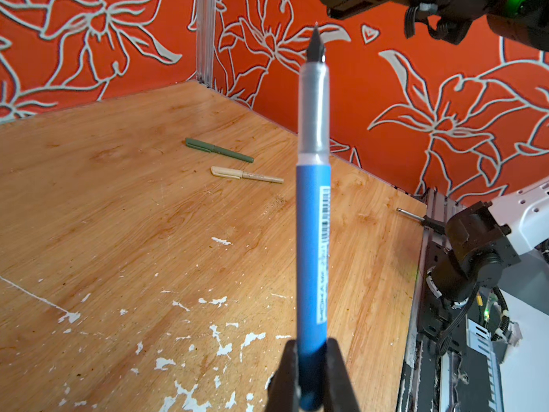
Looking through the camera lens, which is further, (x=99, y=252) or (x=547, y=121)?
(x=547, y=121)

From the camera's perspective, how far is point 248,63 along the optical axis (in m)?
0.767

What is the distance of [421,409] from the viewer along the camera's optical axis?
0.958 ft

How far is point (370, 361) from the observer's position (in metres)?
0.319

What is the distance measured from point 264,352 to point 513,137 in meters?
0.637

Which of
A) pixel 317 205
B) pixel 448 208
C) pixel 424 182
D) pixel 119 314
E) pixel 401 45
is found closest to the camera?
pixel 317 205

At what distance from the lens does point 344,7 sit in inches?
6.78

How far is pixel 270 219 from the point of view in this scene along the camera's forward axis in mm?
459

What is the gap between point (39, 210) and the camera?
1.302 ft

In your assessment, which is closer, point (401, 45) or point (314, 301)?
point (314, 301)

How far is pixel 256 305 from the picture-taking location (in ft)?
1.147

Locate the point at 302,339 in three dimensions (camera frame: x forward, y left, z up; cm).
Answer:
(8.6, -1.0, -4.0)

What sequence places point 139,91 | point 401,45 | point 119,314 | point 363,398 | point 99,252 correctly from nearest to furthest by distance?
point 363,398
point 119,314
point 99,252
point 401,45
point 139,91

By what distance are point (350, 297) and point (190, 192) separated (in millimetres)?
304

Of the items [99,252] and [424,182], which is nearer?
[99,252]

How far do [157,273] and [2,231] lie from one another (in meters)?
0.184

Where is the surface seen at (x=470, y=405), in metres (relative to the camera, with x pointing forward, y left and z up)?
(0.298, -0.241, -0.230)

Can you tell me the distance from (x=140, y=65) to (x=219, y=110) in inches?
7.90

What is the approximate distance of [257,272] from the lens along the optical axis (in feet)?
1.259

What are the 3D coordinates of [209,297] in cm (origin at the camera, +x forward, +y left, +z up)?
(34.8, 7.8, -10.6)

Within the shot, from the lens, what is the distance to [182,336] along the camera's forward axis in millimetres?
311

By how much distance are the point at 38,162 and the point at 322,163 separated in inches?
20.89

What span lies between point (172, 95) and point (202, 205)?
1.245ft
